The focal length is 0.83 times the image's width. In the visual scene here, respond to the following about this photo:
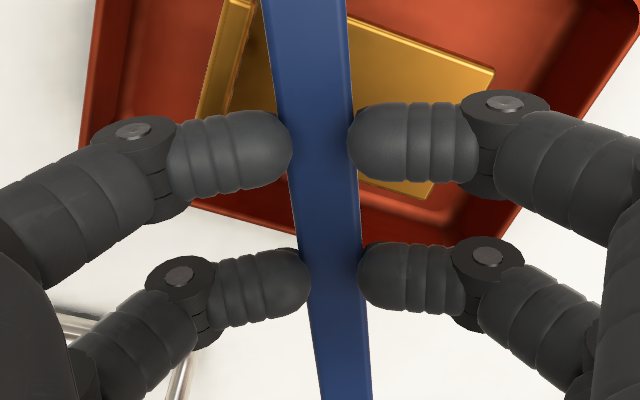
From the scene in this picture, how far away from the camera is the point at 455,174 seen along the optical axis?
10.1 centimetres

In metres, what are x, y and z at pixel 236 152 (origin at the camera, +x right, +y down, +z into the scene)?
(-0.016, -0.009, 0.101)

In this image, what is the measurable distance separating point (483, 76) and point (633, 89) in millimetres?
93

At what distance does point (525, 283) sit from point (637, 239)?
0.05m

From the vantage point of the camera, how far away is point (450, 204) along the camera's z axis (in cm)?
24.3

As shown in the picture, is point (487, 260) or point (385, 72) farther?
point (385, 72)

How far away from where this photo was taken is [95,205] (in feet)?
0.29

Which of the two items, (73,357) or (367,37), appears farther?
(367,37)

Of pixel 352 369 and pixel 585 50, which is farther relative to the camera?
pixel 585 50

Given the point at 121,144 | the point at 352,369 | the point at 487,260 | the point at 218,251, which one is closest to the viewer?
the point at 121,144

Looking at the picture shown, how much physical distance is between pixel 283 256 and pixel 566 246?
0.613ft

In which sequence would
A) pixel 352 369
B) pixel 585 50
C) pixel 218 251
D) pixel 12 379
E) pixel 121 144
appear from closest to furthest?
1. pixel 12 379
2. pixel 121 144
3. pixel 352 369
4. pixel 585 50
5. pixel 218 251

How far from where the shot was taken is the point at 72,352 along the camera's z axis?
0.10 meters

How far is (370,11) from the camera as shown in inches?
7.71

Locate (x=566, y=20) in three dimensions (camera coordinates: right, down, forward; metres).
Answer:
(0.091, -0.066, 0.197)

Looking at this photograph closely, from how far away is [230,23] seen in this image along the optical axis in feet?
0.44

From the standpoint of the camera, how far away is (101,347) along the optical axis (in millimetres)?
105

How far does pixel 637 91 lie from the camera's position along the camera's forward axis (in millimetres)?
217

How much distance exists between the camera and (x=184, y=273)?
0.400ft

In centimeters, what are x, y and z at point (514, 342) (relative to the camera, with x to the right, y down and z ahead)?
(4.0, 2.9, 10.9)

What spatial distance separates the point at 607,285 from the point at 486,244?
56 millimetres

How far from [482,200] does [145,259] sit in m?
0.16

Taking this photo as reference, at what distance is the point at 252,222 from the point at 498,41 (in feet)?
0.38
